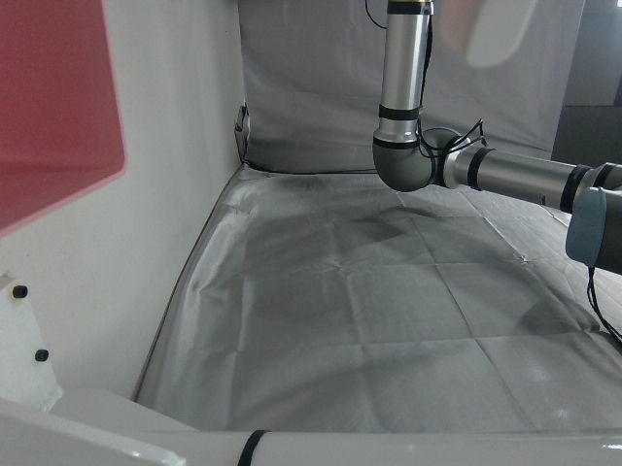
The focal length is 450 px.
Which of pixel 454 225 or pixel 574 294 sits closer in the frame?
pixel 574 294

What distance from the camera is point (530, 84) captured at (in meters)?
1.272

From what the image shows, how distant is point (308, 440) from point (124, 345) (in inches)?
14.34

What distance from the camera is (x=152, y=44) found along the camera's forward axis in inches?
24.58

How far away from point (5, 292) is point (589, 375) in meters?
0.682

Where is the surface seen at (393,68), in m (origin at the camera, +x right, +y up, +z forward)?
(0.148, 0.302, 0.826)

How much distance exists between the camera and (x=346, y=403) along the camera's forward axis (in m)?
0.555

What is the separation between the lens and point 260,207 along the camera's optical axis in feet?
3.427

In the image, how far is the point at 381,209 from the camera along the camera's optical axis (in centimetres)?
107.5

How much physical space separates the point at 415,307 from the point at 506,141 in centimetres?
83.1

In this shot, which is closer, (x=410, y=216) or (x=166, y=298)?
(x=166, y=298)

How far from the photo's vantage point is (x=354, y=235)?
0.952 meters

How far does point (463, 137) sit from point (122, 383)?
0.782 meters

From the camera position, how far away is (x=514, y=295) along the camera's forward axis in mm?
773

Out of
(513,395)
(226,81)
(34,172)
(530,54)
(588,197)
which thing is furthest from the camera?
(530,54)

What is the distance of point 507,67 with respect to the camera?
1253 millimetres

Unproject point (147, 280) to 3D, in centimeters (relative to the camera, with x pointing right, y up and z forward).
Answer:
(-22.2, -6.4, 60.3)

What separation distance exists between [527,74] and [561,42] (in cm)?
11.4

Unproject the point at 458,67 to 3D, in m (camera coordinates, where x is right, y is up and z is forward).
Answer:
(0.407, 0.462, 1.254)

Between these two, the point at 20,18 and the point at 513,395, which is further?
the point at 513,395

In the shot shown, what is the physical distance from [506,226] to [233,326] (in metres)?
0.668

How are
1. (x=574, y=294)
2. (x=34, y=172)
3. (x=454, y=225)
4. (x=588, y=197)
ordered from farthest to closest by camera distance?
(x=454, y=225) > (x=574, y=294) > (x=588, y=197) > (x=34, y=172)

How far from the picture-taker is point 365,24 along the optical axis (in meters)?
1.207
